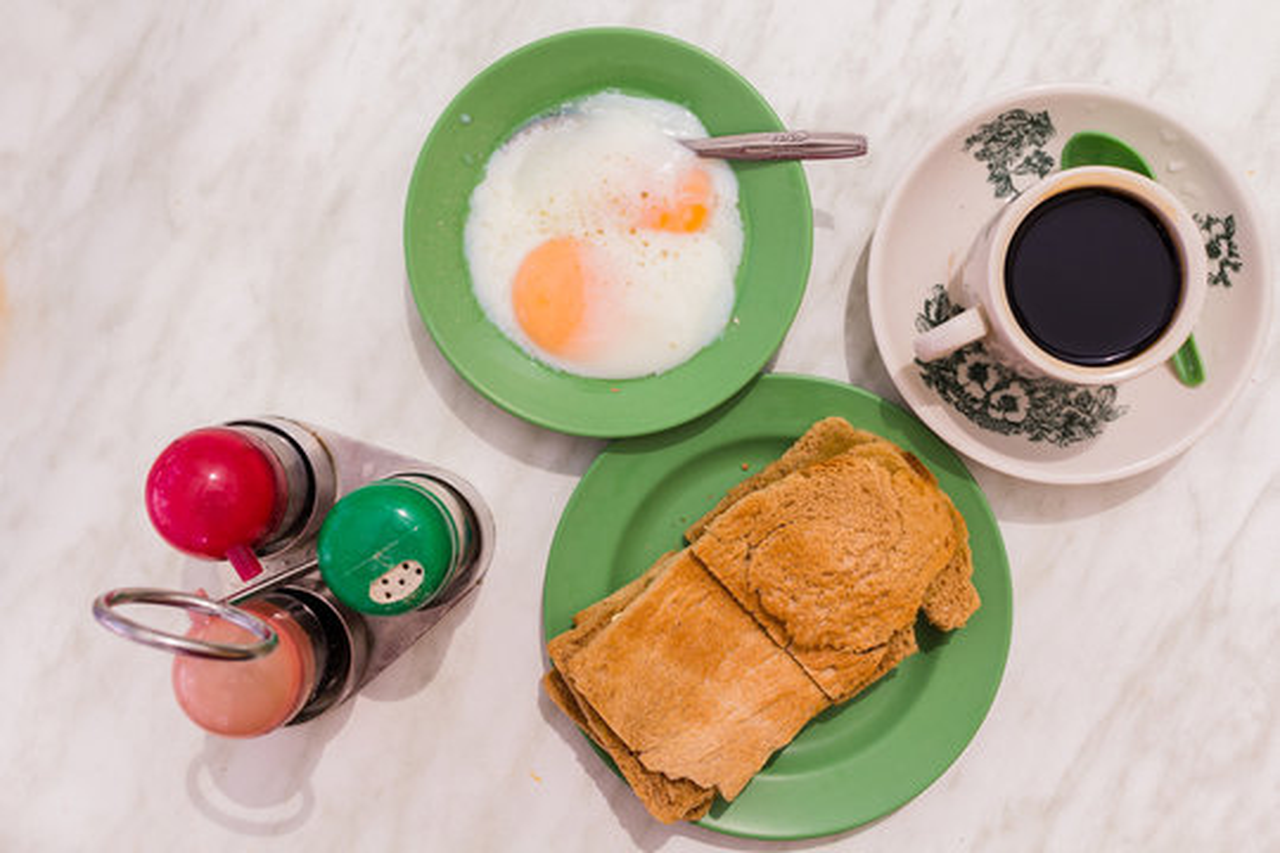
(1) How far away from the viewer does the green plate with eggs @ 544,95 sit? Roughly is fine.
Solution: ~425 millimetres.
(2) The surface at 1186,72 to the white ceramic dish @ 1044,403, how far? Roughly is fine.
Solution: ~145 millimetres.
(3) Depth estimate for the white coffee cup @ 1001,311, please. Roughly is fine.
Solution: ~379 millimetres.
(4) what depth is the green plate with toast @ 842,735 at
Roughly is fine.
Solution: ~437 millimetres.
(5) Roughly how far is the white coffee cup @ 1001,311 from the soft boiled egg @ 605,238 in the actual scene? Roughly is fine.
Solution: ~146 millimetres.
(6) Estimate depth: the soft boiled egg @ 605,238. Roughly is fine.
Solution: ~426 millimetres.
